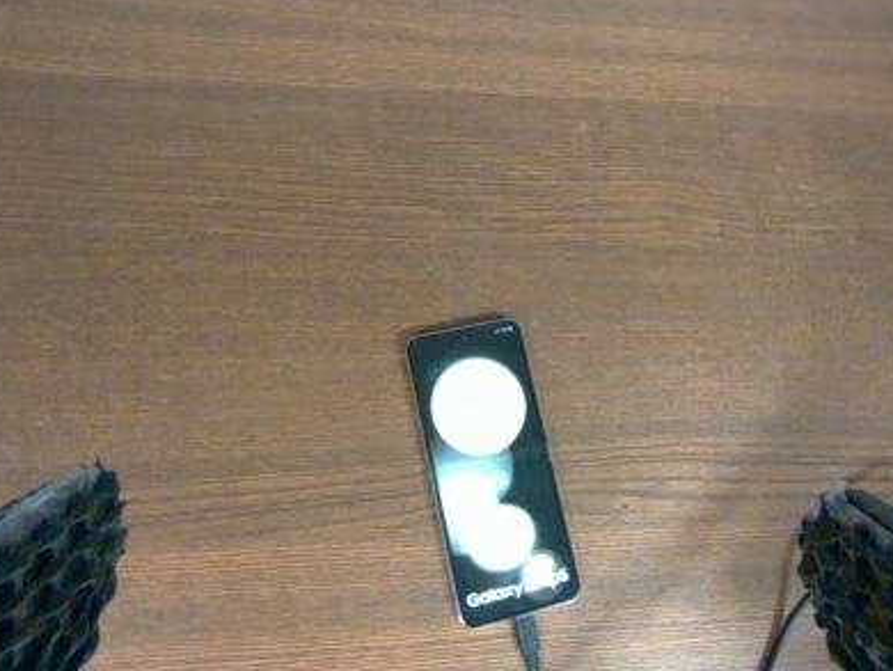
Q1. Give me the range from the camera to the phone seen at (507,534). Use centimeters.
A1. ~42.5 centimeters.

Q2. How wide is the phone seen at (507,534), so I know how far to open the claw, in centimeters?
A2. ~6.9 centimeters.

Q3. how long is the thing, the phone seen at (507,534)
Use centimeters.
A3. ~16.5 centimeters.

